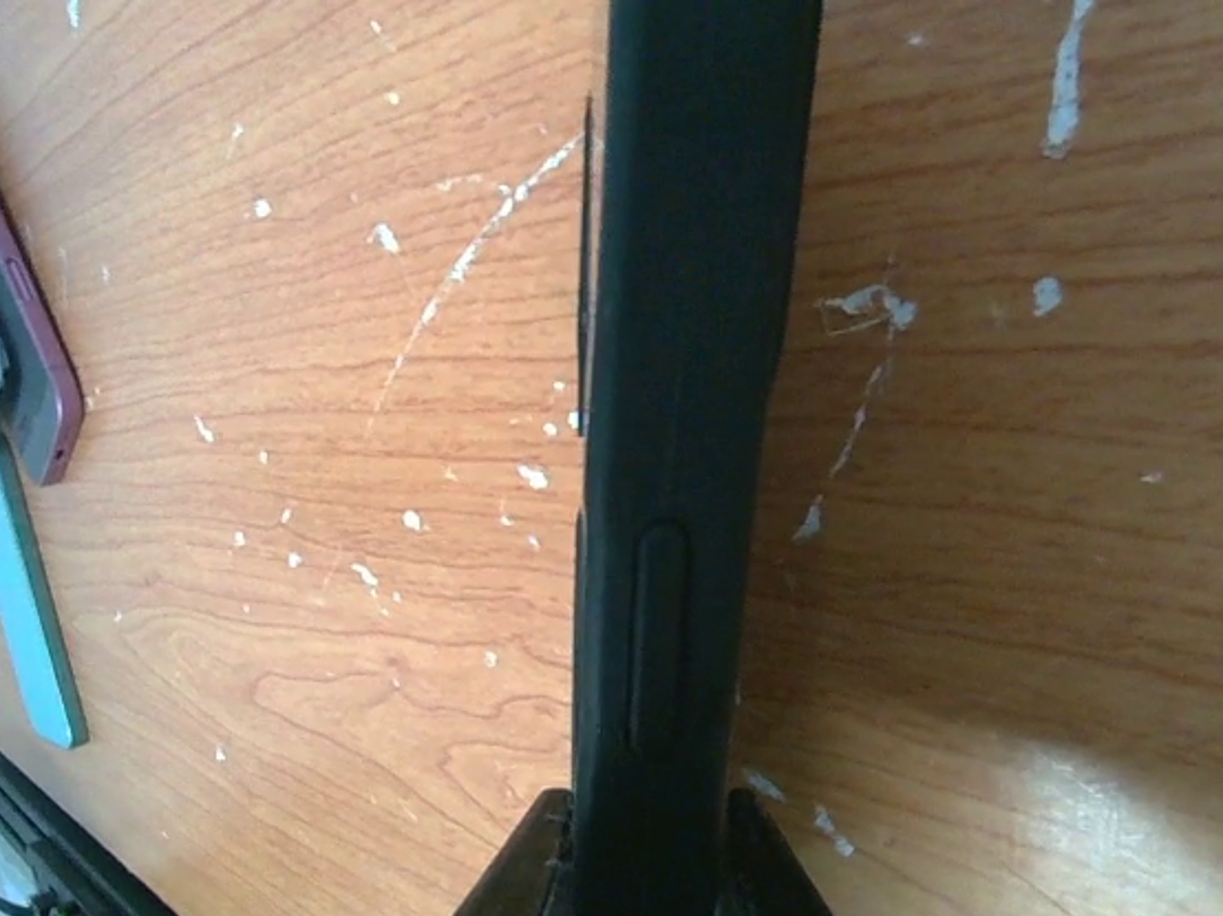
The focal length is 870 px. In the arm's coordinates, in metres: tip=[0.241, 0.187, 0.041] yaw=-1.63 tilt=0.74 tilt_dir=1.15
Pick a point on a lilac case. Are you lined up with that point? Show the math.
Lilac case: pixel (38, 398)
Where the gripper would land if lowered straight down: (819, 707)
Gap right in the picture ≈ -0.309 m
Gap up in the picture ≈ 0.029 m
Picture right, in the arm's axes = (cos(yaw), sin(yaw)) = (cos(-1.63), sin(-1.63)) = (-0.059, -0.998)
Picture up, in the arm's axes = (-sin(yaw), cos(yaw)) = (0.998, -0.059)
Move = gap right × picture right + gap up × picture up = -0.309 × (-0.059, -0.998) + 0.029 × (0.998, -0.059) = (0.047, 0.307) m
Goal = tip + move = (0.241, 0.187) + (0.047, 0.307) = (0.288, 0.494) m
Length of the move = √(0.047² + 0.307²) = 0.311 m
Lined up (within 0.02 m)? 0.311 ≥ 0.02, so no
